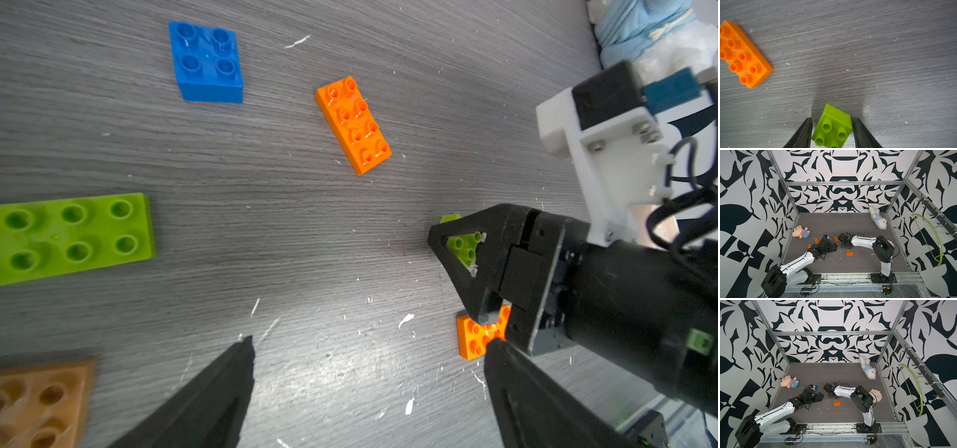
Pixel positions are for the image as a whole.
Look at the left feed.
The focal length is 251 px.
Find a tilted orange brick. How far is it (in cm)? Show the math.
Position in the image: (353, 123)
Opposite edges: (334, 135), (371, 114)
Apparent size = sqrt((371 - 334)^2 + (135 - 114)^2) = 43 px
True size ≈ 3.3 cm
Distance = focal length * true size / apparent size = 251 * 3.3 / 43 = 19.3 cm
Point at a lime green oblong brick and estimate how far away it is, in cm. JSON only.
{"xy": [73, 235], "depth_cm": 11.2}
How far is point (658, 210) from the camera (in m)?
0.120
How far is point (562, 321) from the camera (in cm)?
12.3
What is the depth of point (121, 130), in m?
0.132
